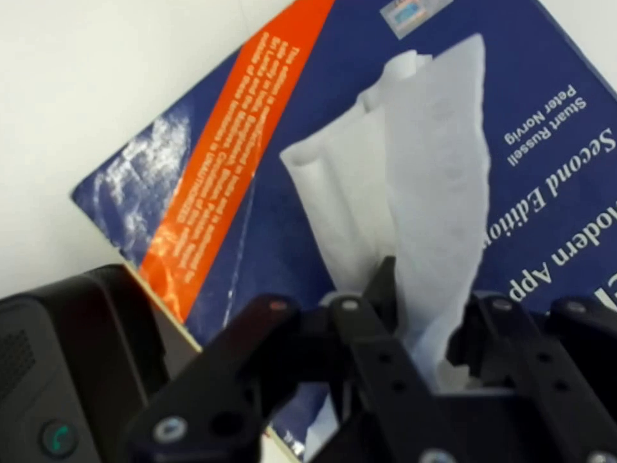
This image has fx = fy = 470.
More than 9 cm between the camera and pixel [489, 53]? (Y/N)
Y

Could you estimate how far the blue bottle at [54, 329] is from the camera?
I'd need a view that shows the blue bottle, and this one doesn't.

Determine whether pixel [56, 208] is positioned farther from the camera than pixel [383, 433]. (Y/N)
Y

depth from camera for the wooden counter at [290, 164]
I don't see the wooden counter anywhere in the frame.

